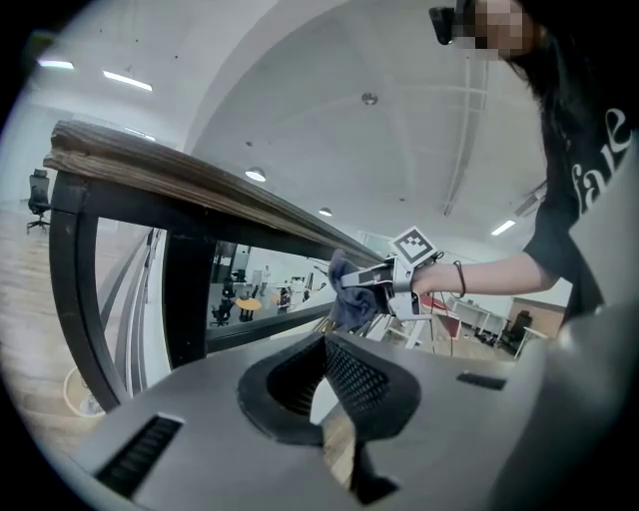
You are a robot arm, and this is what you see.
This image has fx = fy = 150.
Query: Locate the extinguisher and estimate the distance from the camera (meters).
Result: no extinguisher in view
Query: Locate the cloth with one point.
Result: (346, 296)
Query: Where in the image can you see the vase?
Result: vase not visible
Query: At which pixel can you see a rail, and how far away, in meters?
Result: (200, 184), 0.13 m
